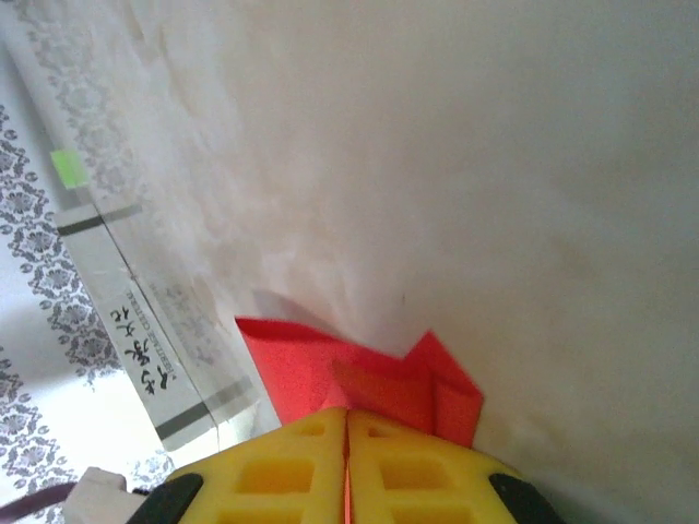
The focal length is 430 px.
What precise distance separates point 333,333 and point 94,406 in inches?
28.94

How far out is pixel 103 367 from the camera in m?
0.678

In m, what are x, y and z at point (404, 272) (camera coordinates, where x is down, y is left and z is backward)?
(0.001, -0.009, -0.068)

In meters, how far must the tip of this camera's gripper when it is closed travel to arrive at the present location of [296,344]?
0.023

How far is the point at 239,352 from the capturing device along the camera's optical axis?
7.08 inches

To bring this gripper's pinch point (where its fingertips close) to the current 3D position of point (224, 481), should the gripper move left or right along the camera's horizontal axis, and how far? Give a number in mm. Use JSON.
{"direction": "left", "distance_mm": 19}

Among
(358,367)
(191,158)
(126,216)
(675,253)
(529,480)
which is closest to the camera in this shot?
(675,253)

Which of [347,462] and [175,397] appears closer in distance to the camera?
[347,462]

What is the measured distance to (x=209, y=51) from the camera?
0.092m

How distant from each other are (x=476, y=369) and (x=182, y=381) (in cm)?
34.5

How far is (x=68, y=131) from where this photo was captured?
38.2 centimetres

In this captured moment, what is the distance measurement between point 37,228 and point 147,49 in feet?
2.054

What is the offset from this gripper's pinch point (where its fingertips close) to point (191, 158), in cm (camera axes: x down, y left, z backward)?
(-6.8, 4.8, -3.6)

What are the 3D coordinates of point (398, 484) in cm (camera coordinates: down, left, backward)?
(3.6, -0.8, -7.1)

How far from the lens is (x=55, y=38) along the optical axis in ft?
0.798

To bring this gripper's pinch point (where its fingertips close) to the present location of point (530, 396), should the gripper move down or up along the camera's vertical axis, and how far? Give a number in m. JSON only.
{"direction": "up", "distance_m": 0.018}

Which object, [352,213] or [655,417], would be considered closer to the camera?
[655,417]

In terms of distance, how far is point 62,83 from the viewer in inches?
11.39

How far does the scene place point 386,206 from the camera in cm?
6.5

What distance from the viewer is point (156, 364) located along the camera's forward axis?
14.23 inches

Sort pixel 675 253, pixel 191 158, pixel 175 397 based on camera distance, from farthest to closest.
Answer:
pixel 175 397, pixel 191 158, pixel 675 253

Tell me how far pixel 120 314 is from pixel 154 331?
34mm

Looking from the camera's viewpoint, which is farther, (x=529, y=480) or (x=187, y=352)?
(x=187, y=352)

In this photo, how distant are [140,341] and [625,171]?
0.397 metres

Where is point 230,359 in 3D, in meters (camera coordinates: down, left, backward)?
(0.043, 0.055, -0.200)

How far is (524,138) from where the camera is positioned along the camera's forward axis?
1.69 inches

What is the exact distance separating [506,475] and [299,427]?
3.6 cm
